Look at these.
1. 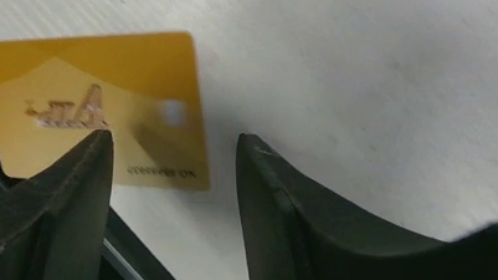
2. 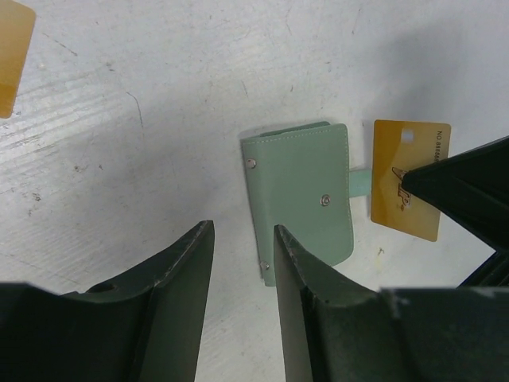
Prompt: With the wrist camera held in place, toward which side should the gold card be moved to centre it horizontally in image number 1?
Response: right

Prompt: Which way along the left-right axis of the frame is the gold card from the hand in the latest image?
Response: right

